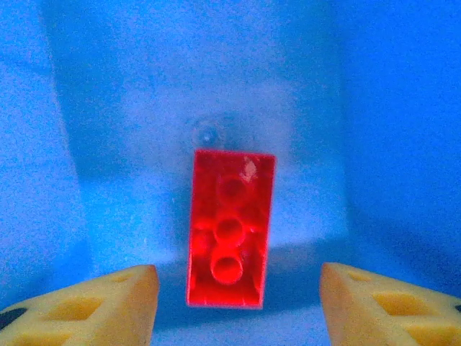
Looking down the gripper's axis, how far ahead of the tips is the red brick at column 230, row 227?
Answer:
Close to 2.9 centimetres.
